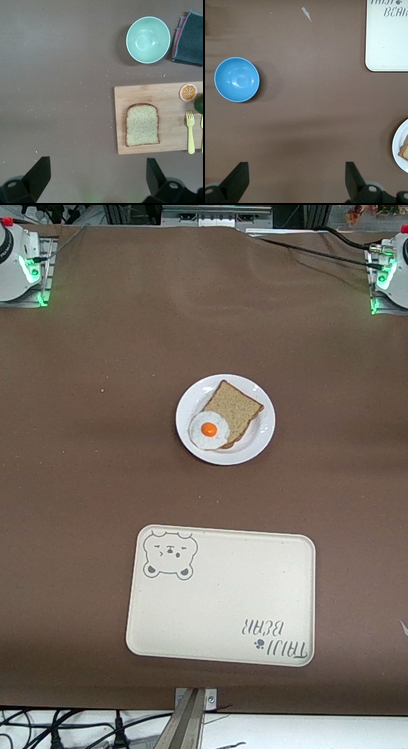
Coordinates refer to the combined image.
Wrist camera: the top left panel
How wide is the orange slice @ [188, 92] from the gripper's point of view?
=> Something like 58 mm.
Along the viewing direction, how far away is the dark folded cloth @ [197, 38]?
=> That's 476 mm.
What's the distance between the pale green bowl @ [147, 39] and the dark folded cloth @ [197, 38]?
=> Just about 146 mm.
